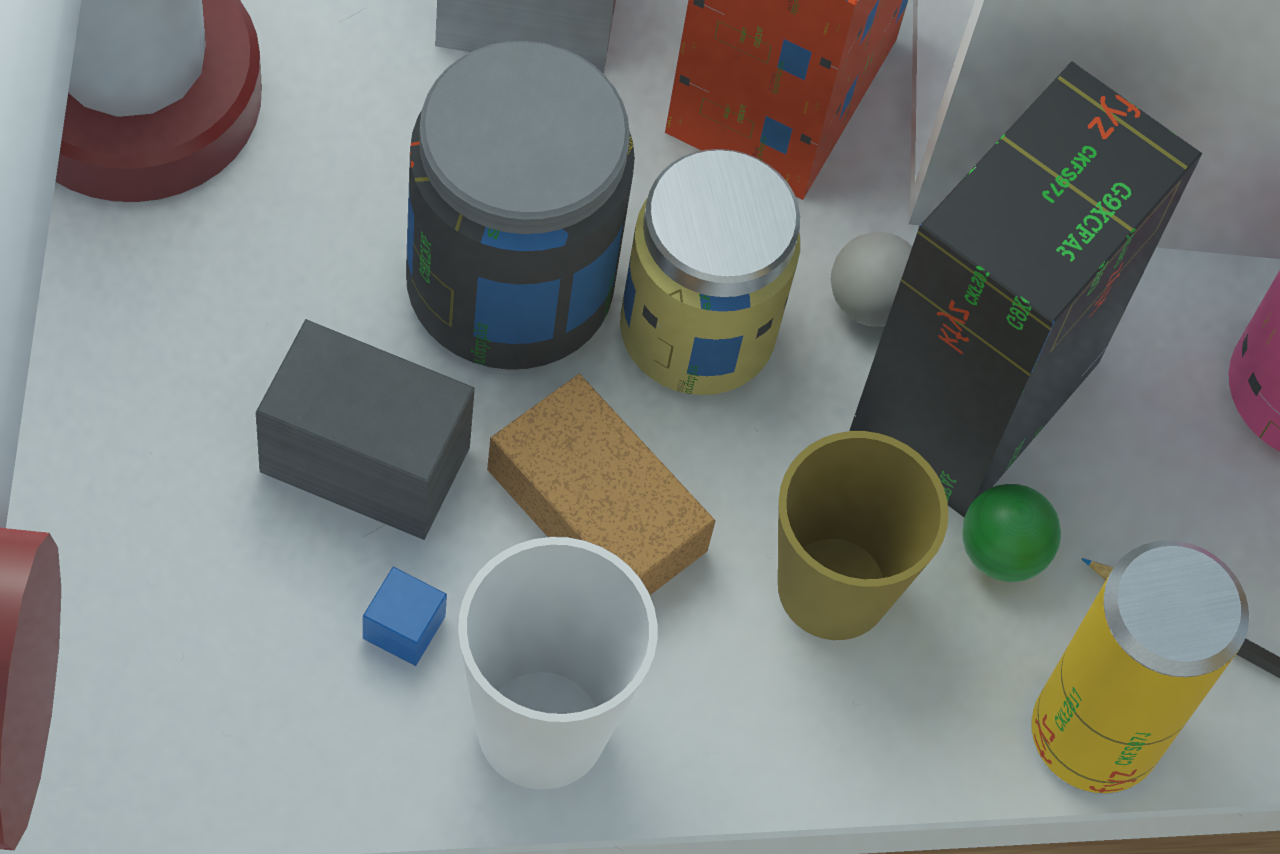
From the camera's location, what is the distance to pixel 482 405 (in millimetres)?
1201

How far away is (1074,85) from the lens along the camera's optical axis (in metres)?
1.09

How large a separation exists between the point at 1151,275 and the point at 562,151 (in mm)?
292

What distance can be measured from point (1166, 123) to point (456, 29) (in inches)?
12.19

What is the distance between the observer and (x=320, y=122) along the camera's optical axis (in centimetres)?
125.5

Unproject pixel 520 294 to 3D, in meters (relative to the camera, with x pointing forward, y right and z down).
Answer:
(1.145, -0.047, -0.052)

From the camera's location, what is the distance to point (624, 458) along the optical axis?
45.67 inches

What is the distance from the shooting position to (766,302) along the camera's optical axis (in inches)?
45.15

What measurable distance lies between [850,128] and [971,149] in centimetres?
8.9

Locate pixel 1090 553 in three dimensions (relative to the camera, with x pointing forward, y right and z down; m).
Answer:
(1.195, 0.185, 0.052)

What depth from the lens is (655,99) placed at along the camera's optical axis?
1275mm

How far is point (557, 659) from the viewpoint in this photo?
3.727 feet

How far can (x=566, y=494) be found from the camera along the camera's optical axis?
115.1cm

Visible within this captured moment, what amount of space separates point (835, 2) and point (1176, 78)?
140 millimetres

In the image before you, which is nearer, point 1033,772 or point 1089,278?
point 1089,278

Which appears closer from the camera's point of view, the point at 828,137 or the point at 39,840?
the point at 39,840

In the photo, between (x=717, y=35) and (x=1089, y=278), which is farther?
(x=717, y=35)
